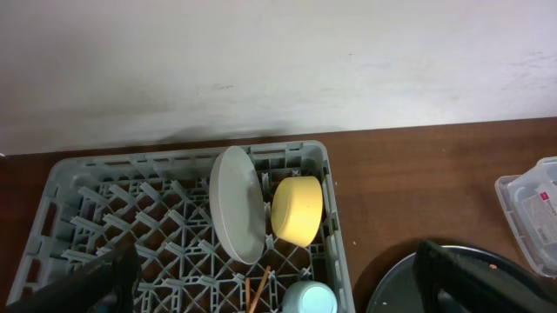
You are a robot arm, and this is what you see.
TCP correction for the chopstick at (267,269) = Left: 2.0 cm, down: 31.5 cm
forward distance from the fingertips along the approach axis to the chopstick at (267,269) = 27.9 cm
